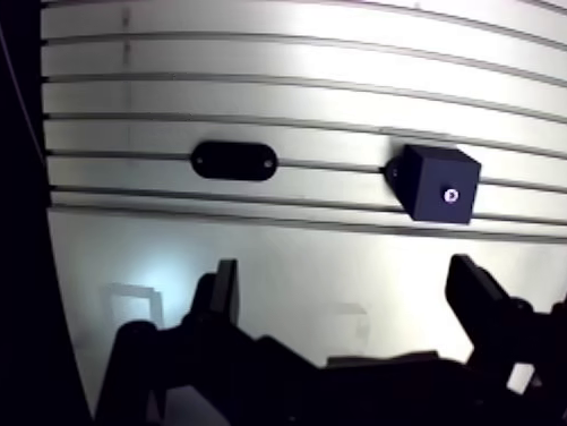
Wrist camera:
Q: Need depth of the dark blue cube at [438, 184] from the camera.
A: About 18.2in.
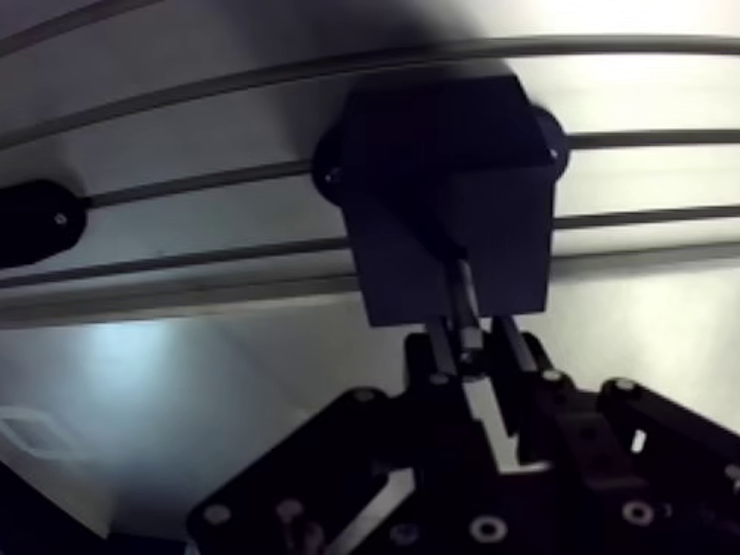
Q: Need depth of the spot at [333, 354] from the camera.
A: About 14.0in.
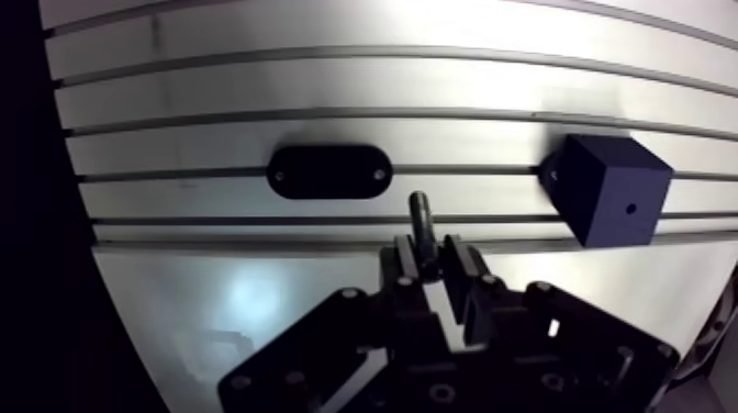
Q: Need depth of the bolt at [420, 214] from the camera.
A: About 7.6in.
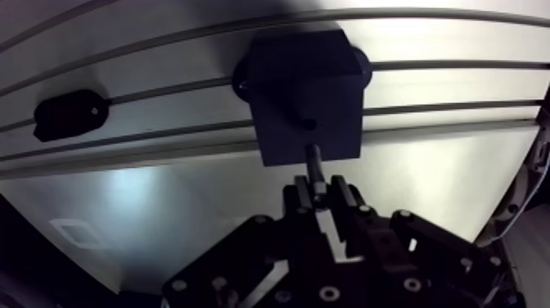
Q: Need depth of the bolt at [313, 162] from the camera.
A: About 7.5in.
